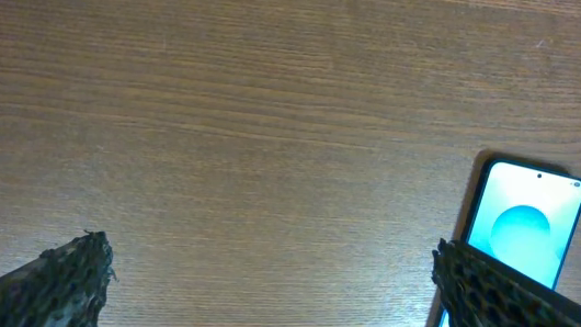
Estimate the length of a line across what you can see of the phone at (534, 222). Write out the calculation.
Real size: about 7.8 cm
Edge pixels: (472, 201), (571, 235)
Size in the image = sqrt((571 - 472)^2 + (235 - 201)^2) = 105 px
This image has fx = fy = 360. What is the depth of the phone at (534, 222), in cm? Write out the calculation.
Depth = focal length * real size / size in the image = 360 * 7.8 / 105 = 26.7 cm
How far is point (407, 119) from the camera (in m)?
0.254
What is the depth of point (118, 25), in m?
0.236
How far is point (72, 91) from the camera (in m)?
0.239
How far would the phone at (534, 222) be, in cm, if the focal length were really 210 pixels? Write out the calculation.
Depth = focal length * real size / size in the image = 210 * 7.8 / 105 = 15.6 cm
